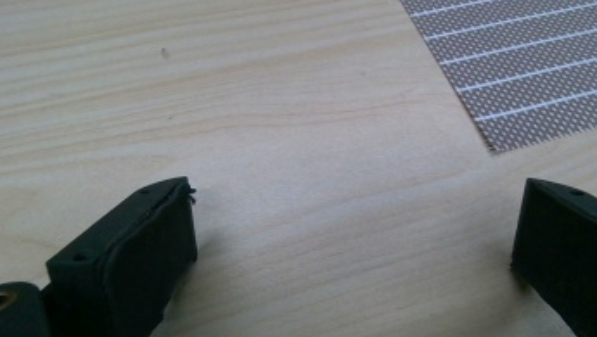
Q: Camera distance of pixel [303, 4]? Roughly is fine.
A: Maybe 0.15 meters.
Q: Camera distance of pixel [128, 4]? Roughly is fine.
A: Maybe 0.15 meters.
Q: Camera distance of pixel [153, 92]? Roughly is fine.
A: Maybe 0.13 meters.
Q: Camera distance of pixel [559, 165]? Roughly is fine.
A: Maybe 0.11 meters.
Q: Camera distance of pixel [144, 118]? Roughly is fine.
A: Maybe 0.12 meters.
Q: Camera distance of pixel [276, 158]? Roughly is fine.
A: Maybe 0.11 meters.
